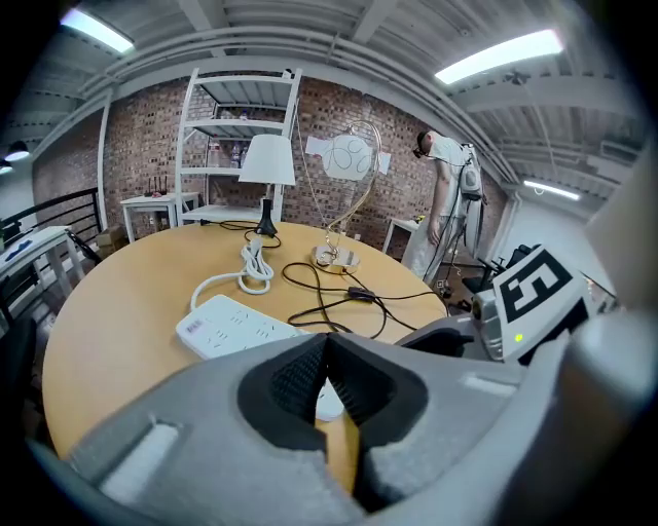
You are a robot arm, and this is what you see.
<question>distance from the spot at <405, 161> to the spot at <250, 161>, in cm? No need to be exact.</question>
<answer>approx 235 cm</answer>
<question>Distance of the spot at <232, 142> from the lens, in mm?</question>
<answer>Approximately 1362 mm.</answer>
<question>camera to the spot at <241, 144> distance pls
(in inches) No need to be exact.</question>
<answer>Estimated at 55 in.</answer>
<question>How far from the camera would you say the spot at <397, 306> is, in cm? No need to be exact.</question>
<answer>Approximately 32 cm.</answer>
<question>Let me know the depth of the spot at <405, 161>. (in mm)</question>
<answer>Maybe 1939 mm.</answer>
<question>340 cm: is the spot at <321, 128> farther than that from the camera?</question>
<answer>Nope.</answer>
